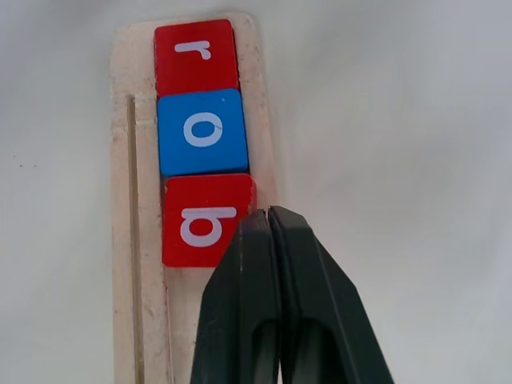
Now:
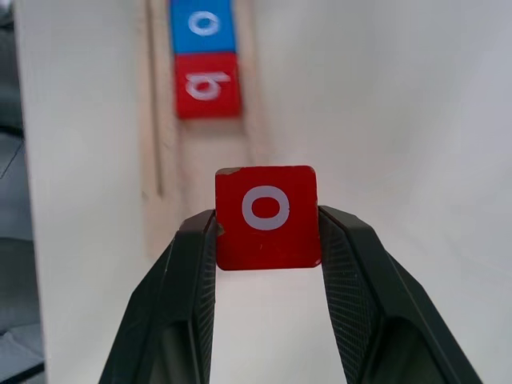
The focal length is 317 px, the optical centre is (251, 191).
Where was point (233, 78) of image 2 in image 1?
[240, 209]
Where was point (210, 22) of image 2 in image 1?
[212, 127]
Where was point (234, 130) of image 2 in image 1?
hidden
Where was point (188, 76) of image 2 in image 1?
[179, 210]
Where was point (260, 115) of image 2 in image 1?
hidden
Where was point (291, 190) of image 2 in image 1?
moved
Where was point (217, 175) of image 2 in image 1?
moved
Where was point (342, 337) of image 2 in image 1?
on the gripper
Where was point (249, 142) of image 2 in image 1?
hidden
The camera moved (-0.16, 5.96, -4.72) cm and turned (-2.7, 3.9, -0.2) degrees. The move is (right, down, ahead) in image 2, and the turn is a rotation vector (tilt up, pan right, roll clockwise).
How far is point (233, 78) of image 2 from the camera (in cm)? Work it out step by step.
Same point in image 1: (240, 209)
Lens distortion: small
Corrected for the turn = (240, 209) rotated by (2.7, -3.9, 0.2) degrees = (218, 194)
Shift in y = 194 - 78 = 116 px
Pixels from centre = 194 - 191 = 3 px
Depth = (focal length * move down - pixels from centre * move ahead) / shift = (317 * 5.96 - 3 * (-4.72)) / 116 = (1889.32 - (-14.16)) / 116 = 1903.48 / 116 = 16.4 cm
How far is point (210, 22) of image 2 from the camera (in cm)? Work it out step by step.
Same point in image 1: (212, 127)
Lens distortion: small
Corrected for the turn = (212, 127) rotated by (2.7, -3.9, 0.2) degrees = (190, 110)
Shift in y = 110 - 22 = 88 px
Pixels from centre = 110 - 191 = -81 px
Depth = (focal length * move down - pixels from centre * move ahead) / shift = (317 * 5.96 - (-81) * (-4.72)) / 88 = (1889.32 - 382.32) / 88 = 1507 / 88 = 17.1 cm
